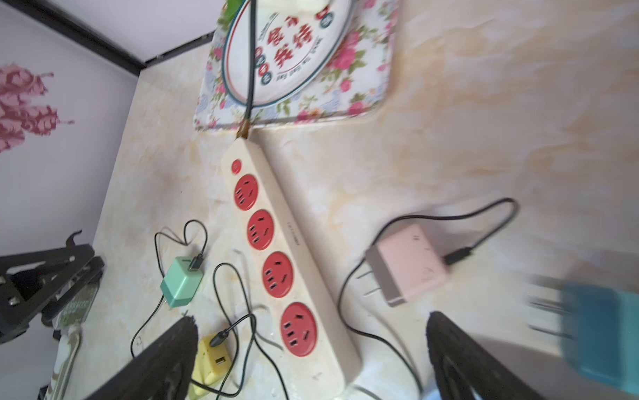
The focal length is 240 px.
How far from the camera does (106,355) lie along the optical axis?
15.56 inches

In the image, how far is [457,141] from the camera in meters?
0.191

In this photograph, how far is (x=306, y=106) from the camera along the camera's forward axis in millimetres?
270

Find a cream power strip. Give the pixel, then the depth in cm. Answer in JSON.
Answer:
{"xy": [297, 261], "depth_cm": 20.9}

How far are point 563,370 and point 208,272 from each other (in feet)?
1.088

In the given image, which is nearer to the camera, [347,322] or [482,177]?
[482,177]

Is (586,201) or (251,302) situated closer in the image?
(586,201)

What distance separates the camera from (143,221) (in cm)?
41.5

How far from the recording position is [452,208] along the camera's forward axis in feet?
0.602

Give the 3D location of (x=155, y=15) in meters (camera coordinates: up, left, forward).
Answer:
(0.332, 0.319, 0.437)

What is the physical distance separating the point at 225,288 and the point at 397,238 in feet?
0.718

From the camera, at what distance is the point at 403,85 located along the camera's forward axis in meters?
0.220

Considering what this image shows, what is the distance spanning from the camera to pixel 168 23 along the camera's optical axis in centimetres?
44.8

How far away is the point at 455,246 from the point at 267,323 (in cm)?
19.2

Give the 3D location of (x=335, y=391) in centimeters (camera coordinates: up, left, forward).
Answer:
(-12.9, -1.1, 17.4)

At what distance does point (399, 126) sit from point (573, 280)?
15.0 cm

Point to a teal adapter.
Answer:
[609,331]

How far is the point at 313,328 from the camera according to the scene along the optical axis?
0.187 meters

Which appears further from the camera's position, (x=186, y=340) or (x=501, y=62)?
(x=501, y=62)
